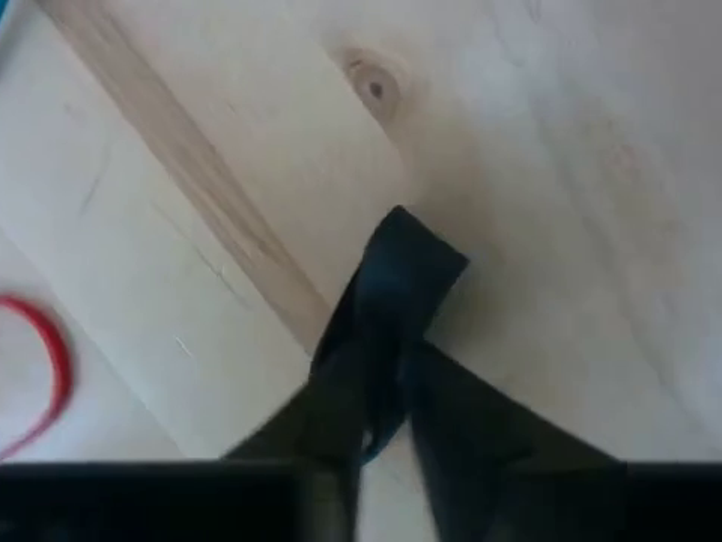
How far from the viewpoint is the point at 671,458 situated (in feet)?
0.357

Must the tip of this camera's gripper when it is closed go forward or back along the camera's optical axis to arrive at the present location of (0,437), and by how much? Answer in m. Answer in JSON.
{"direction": "forward", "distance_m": 0.024}

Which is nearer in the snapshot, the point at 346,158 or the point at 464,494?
the point at 464,494

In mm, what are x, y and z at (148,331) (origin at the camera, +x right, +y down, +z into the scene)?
(-54, 15, 121)

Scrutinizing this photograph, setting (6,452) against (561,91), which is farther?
(6,452)

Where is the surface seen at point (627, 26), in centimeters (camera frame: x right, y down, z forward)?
(5.1, -4.7, 9.5)

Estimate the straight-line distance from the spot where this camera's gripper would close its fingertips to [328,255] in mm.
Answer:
28

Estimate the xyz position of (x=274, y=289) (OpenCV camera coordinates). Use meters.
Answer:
(-0.021, 0.004, 0.114)

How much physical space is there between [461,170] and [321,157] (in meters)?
0.030

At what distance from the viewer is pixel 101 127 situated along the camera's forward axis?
0.113m

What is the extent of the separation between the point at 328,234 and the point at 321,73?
0.113 ft

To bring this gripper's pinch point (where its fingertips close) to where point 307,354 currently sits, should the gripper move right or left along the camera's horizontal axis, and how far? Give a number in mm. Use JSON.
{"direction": "left", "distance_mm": 19}

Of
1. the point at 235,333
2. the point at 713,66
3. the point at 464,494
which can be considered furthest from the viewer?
the point at 235,333

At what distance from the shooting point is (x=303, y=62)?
0.342 ft

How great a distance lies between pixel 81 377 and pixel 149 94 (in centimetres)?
7.5

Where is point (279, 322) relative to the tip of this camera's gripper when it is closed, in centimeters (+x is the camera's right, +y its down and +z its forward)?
(-2.6, -0.8, 0.6)

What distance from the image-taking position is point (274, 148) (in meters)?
0.108

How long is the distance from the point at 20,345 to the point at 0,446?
33mm

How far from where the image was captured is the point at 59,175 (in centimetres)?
11.7

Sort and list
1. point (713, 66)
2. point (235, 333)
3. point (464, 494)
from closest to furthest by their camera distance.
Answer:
point (464, 494) → point (713, 66) → point (235, 333)

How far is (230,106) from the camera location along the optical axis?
0.108 meters

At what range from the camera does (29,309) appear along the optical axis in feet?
0.407

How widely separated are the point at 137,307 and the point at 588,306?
0.347ft

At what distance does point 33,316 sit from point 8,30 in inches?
2.75

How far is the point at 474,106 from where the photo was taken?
0.332ft

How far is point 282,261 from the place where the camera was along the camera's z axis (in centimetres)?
11.3

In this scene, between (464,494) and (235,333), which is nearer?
(464,494)
